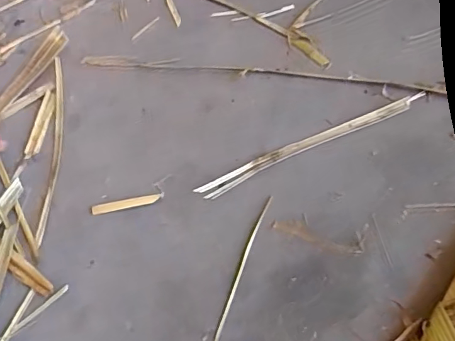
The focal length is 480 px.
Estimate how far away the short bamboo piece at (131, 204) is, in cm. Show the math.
Endpoints: (91, 211), (162, 196)
Actual size ≈ 7.6 cm
Size in the image = √((162 − 91)² + (211 − 196)²) = 73 px
Distance from the camera = focal length × actual size ÷ size in the image = 480 × 7.6 ÷ 73 = 50.0 cm
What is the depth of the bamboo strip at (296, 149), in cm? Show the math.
Endpoints: (203, 193), (425, 91)
Actual size ≈ 26.6 cm
Size in the image = √((425 − 203)² + (193 − 91)²) = 244 px
Distance from the camera = focal length × actual size ÷ size in the image = 480 × 26.6 ÷ 244 = 52.3 cm
